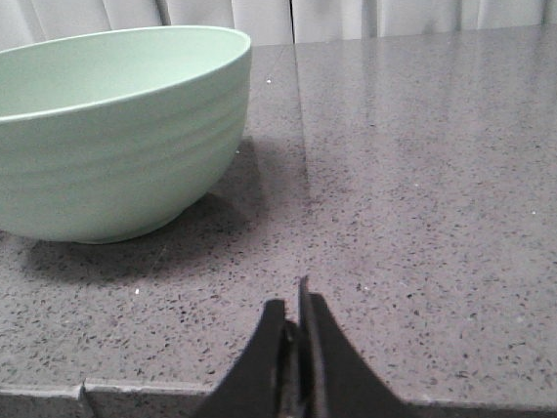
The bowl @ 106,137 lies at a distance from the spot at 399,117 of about 0.285 m.
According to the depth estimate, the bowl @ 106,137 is 0.207 m from the camera.
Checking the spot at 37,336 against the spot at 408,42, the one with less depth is the spot at 37,336.
